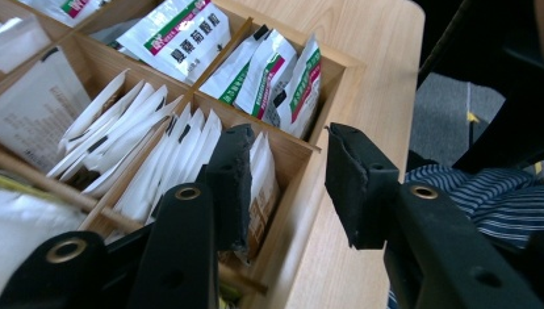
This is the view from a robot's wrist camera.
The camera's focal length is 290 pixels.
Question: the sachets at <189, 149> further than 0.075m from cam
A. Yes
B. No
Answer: A

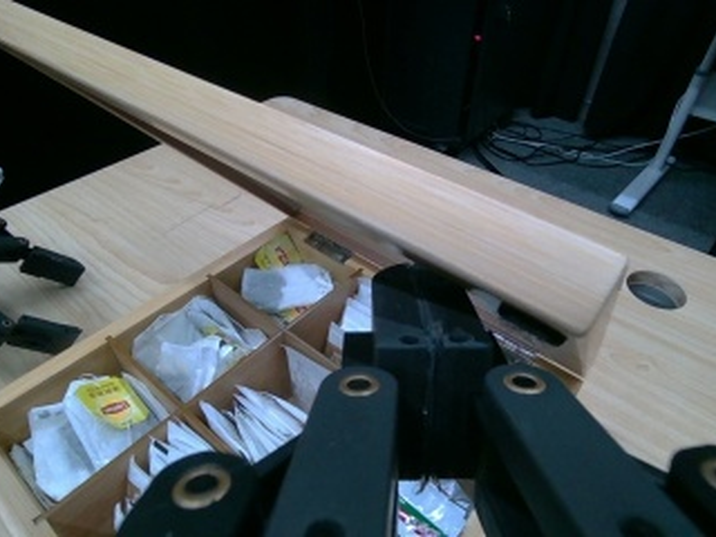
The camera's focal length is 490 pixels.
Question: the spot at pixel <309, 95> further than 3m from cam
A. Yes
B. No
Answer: B

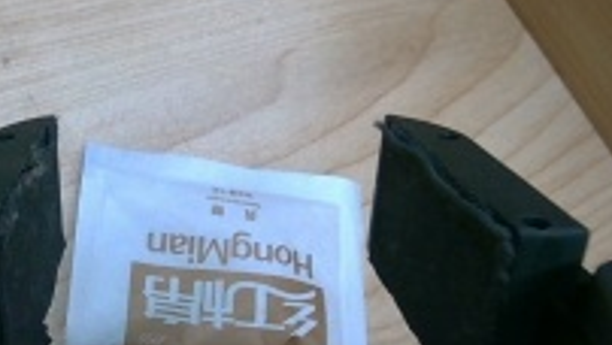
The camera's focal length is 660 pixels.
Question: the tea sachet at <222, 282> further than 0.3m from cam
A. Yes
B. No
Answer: B

